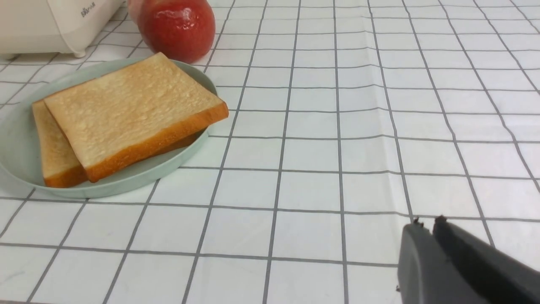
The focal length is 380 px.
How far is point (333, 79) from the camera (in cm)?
39.1
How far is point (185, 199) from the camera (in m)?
0.288
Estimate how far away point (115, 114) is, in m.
0.307
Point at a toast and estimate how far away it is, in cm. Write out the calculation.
Location: (127, 107)
Endpoints: (68, 140), (201, 85)
Apparent span = √((201 − 68)² + (140 − 85)²) = 144 px
Physical span ≈ 11.1 cm
Depth = focal length × physical span / apparent span = 380 × 11.1 / 144 = 29.3 cm
